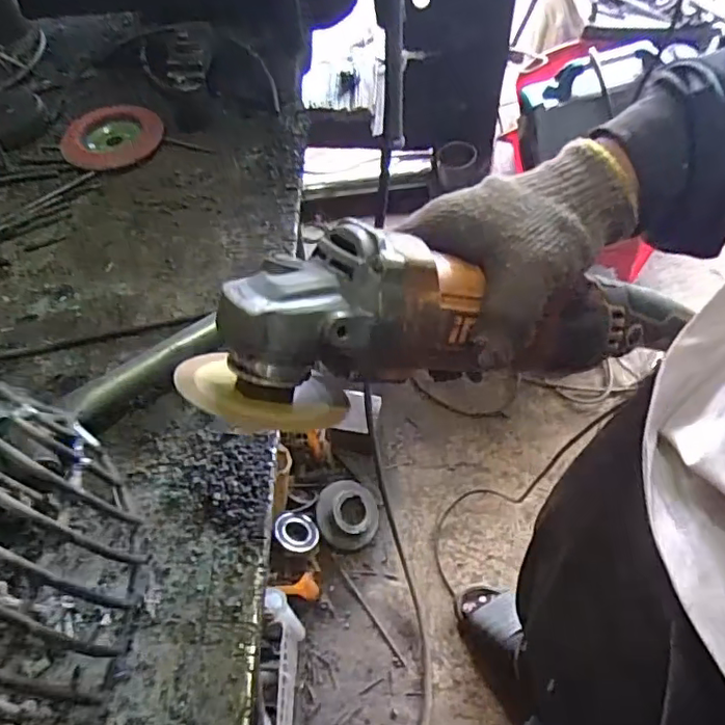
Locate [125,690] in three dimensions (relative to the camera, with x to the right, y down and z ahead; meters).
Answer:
(-0.122, 0.169, 0.308)

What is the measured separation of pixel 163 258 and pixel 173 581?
26.6 cm

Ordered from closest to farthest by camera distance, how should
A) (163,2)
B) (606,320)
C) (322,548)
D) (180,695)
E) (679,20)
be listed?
(180,695) < (606,320) < (163,2) < (322,548) < (679,20)

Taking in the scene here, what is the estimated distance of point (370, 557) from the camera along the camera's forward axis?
121.7 centimetres

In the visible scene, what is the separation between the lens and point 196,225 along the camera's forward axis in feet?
1.687

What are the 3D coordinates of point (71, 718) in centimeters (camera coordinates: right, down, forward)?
(-14.6, 17.9, 30.1)

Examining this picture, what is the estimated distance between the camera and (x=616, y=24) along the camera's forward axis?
1.402 m

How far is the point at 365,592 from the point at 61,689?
3.075 feet

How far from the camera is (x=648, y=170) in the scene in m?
0.313

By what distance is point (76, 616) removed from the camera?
328 mm

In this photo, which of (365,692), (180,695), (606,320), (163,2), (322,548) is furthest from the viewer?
(322,548)

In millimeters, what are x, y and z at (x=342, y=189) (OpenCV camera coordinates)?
(-59, -503, 1744)

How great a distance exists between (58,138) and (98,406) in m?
0.329

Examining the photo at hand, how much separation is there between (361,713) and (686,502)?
102.5 centimetres

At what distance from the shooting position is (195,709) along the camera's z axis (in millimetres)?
302

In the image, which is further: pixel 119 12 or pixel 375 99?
pixel 375 99

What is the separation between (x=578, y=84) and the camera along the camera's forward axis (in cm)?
127.8

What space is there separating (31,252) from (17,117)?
17.4 cm

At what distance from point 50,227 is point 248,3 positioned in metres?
0.284

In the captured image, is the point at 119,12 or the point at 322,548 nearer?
the point at 119,12

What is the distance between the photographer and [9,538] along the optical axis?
1.199 ft

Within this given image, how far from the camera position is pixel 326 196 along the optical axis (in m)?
1.754

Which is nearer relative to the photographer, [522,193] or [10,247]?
[522,193]
